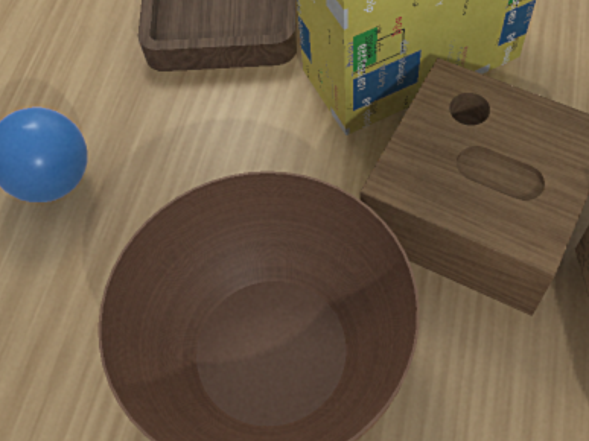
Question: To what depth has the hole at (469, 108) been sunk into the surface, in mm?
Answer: 19 mm

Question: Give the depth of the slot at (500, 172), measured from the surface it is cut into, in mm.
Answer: 4 mm

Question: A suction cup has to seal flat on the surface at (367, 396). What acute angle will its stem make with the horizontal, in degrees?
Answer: 35°

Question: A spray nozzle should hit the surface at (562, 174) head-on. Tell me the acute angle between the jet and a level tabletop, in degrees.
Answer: 90°

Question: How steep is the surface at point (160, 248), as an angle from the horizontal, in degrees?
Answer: 71°

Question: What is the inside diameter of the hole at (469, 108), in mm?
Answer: 21 mm

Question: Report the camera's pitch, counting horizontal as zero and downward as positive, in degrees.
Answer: 62°

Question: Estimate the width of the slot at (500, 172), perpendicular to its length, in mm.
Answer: 21 mm

